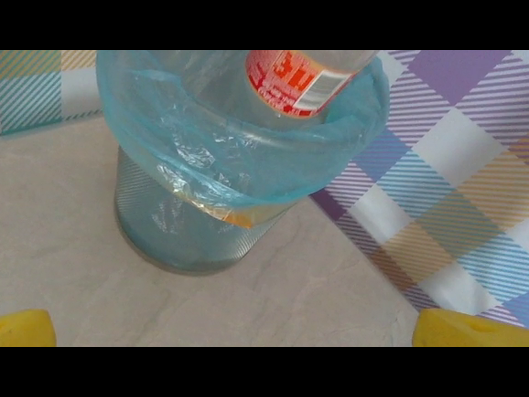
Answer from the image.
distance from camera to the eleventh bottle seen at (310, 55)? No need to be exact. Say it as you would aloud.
Nineteen centimetres.
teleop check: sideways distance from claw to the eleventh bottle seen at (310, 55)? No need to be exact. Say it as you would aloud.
Four centimetres right.
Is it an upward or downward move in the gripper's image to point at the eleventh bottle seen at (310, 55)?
Up.
